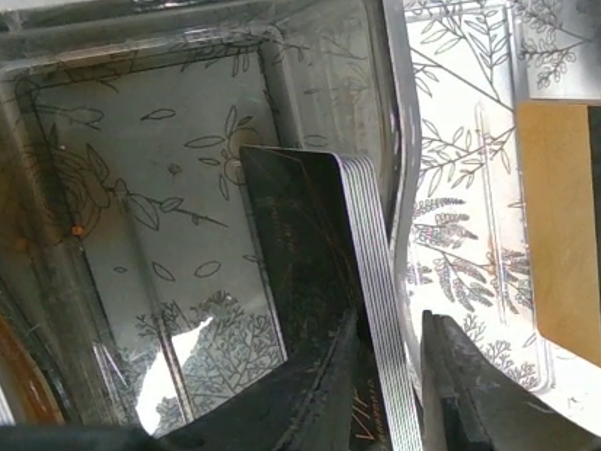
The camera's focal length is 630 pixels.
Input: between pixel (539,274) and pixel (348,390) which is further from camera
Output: Pixel (539,274).
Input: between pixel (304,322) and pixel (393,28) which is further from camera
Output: Pixel (304,322).
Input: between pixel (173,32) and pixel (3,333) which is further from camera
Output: Pixel (173,32).
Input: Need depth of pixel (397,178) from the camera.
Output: 0.119 m.
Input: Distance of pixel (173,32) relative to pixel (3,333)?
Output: 0.088 m.
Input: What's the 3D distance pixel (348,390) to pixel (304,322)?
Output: 0.037 m.
